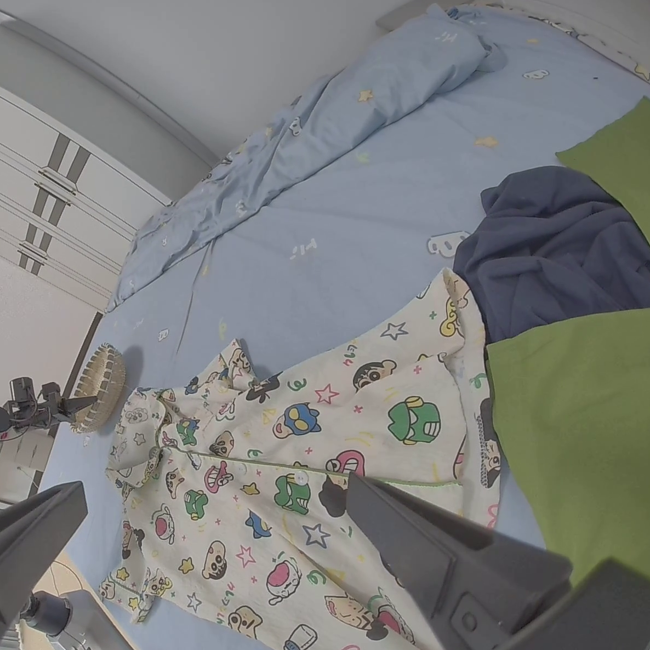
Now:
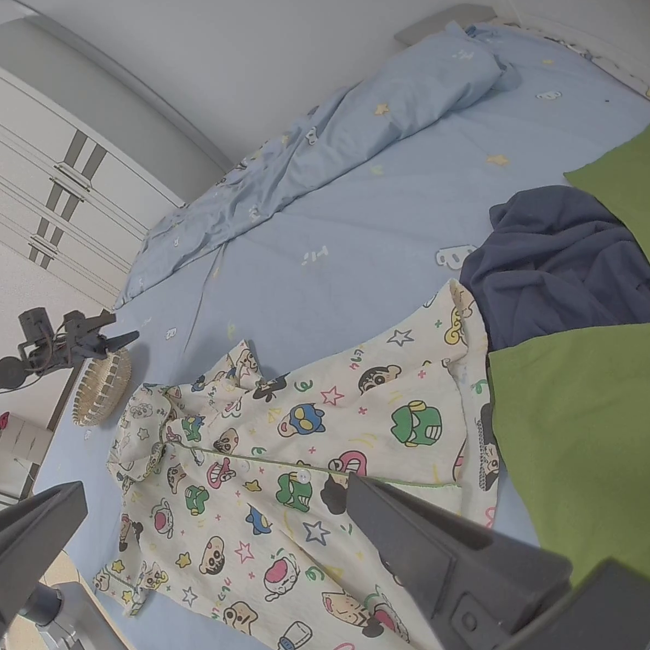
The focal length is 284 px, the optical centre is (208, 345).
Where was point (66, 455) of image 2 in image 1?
[65, 461]
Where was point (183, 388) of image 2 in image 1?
[177, 391]
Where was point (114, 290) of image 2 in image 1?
[106, 292]
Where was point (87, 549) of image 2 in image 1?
[92, 556]
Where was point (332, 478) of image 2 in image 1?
[330, 479]
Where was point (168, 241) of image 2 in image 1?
[156, 241]
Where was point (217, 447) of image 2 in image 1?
[213, 450]
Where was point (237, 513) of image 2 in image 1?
[236, 517]
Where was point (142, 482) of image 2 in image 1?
[141, 488]
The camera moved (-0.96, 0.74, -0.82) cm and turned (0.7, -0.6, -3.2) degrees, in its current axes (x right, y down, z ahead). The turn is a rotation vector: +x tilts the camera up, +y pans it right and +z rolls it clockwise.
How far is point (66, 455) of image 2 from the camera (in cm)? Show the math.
Match in image 1: (65, 461)
Lens distortion: too large to triangulate
Depth: about 89.0 cm
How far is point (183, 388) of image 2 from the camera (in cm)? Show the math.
Match in image 1: (177, 391)
Lens distortion: small
Without the rotation = (177, 391) rotated by (-0.7, 0.6, 3.2) degrees = (177, 393)
Parallax in x = 177 - 183 = -6 px, too small to triangulate
Depth: about 49.1 cm
